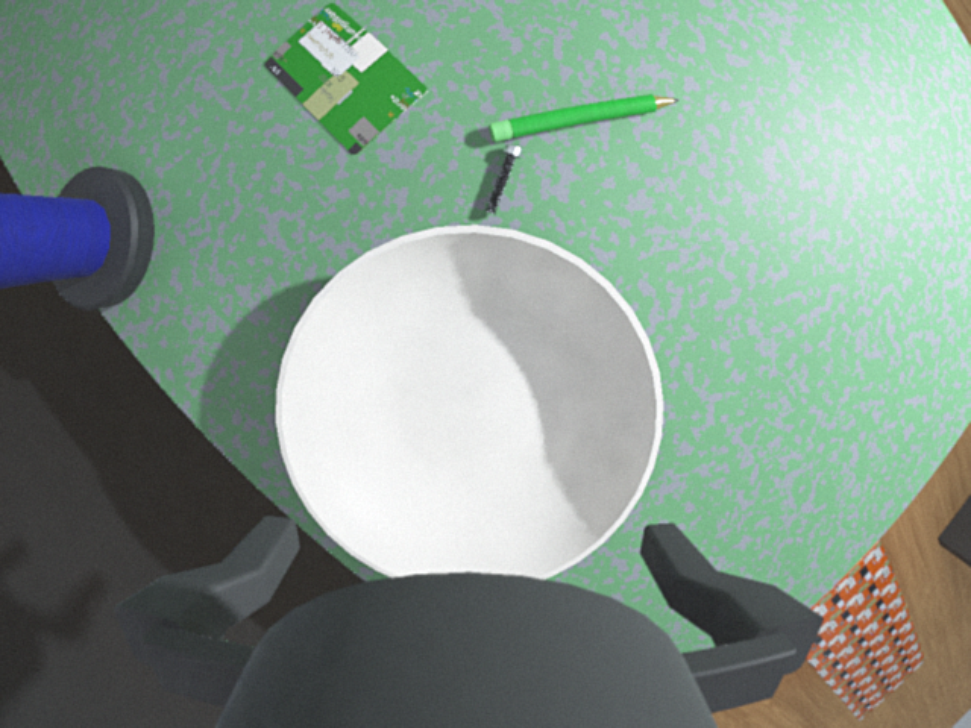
Question: Looking through the gripper camera, what's the vertical distance between the gripper's aim line and the bolt located at (504, 176)? Tell me briefly.
Answer: Should be 11.0 cm up.

Question: Robot hand: nearer to the card located at (345, 78) or to the bowl located at (469, 405)? Tell me briefly.
Answer: Nearer: the bowl

Question: gripper-frame offset to the pen located at (577, 116)? Tell me briefly.
Answer: You'd move 5.4 cm to the right, 14.3 cm up and 14.5 cm forward.

Question: lateral delta fingertips to the bolt located at (504, 176)
Tell me briefly.
Answer: Approximately 1.7 cm to the right.

Question: Move the jaws to point at the spot at (851, 251): how far each way? Tell me briefly.
Answer: 24.8 cm to the right and 8.6 cm up, then it's aligned.

Question: Left or right of the claw is the spot at (886, 443)? Tell me briefly.
Answer: Hmm, right.

Question: Is the spot at (886, 67) less than 60 cm away from the gripper tips or not? True or false?
Answer: True.

Question: Depth of the bolt located at (504, 176) from the viewer? Tell me briefly.
Answer: Around 23.3 cm.

